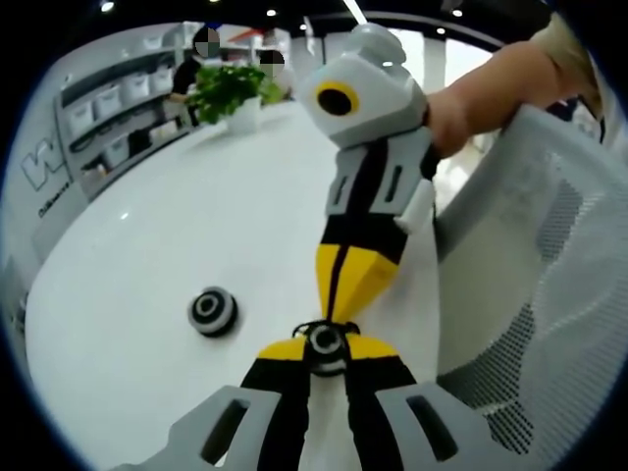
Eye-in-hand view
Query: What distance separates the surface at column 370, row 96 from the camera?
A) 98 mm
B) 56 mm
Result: A
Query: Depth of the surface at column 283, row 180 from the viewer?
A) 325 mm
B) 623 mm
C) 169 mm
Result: A
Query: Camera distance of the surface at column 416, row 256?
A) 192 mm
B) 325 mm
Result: A
